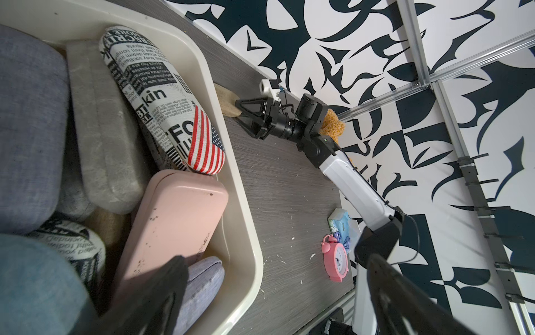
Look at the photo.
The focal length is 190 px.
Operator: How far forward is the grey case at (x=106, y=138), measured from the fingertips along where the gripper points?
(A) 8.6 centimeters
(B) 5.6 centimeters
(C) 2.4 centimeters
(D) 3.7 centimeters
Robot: A
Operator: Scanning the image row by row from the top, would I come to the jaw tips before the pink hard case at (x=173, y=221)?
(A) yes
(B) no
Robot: B
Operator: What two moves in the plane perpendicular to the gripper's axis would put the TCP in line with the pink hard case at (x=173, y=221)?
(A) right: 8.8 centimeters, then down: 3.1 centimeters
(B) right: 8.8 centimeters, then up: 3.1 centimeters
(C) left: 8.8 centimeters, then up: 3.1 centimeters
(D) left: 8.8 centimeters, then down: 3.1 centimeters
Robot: D
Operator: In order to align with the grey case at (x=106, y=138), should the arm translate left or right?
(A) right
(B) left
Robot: B
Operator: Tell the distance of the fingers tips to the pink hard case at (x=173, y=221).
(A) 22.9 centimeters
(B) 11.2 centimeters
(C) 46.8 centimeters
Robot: B
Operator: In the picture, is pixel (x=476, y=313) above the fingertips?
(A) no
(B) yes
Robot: A
